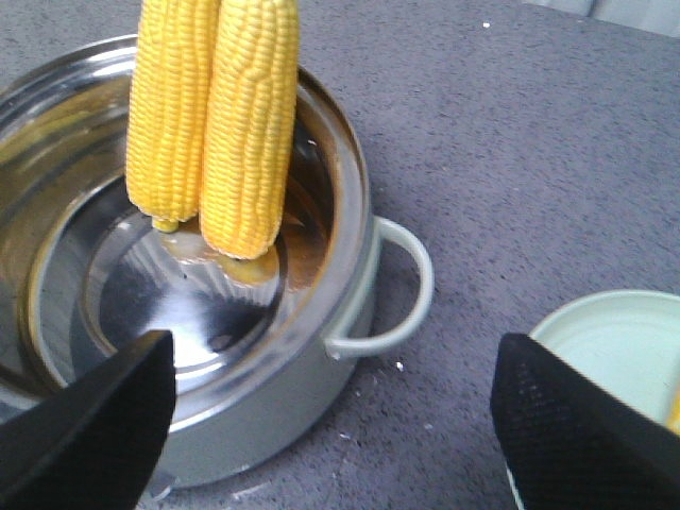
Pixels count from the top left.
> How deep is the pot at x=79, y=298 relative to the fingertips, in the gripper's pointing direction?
Still 20.8 centimetres.
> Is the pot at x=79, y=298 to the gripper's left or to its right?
Should be left.
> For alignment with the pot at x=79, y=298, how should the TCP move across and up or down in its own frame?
Move the gripper 16.8 centimetres left and 8.8 centimetres down.
